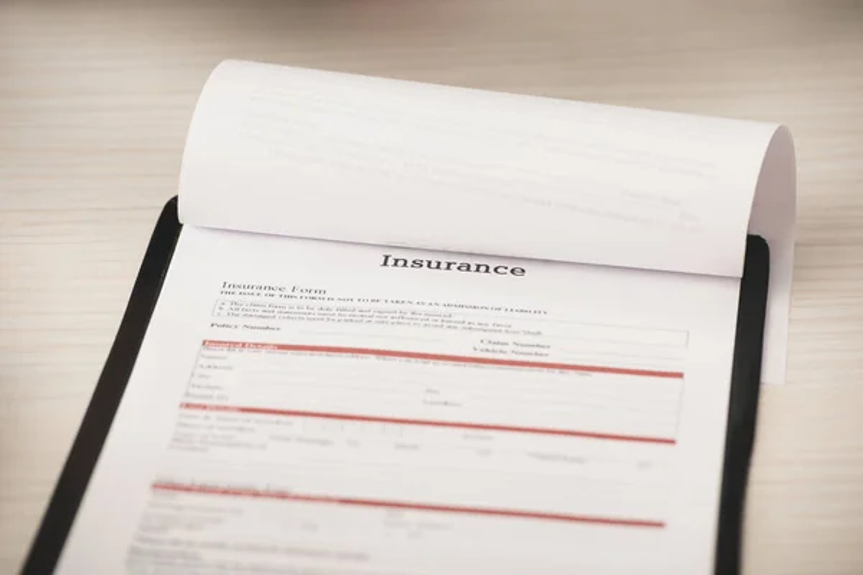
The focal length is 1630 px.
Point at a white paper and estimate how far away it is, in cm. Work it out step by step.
Position in the image: (486, 174)
Endpoints: (189, 135), (793, 213)
Span in the image = √((793 − 189)² + (213 − 135)²) = 609 px
Real span ≈ 21.8 cm
Distance = focal length × real span ÷ span in the image = 1630 × 21.8 ÷ 609 = 58.3 cm
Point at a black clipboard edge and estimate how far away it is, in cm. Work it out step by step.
Position in the image: (148, 301)
Endpoints: (91, 404), (758, 393)
Span in the image = √((758 − 91)² + (404 − 393)²) = 667 px
Real span ≈ 22.3 cm
Distance = focal length × real span ÷ span in the image = 1630 × 22.3 ÷ 667 = 54.5 cm
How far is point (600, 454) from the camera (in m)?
0.530
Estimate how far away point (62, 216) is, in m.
0.618
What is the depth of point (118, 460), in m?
0.536
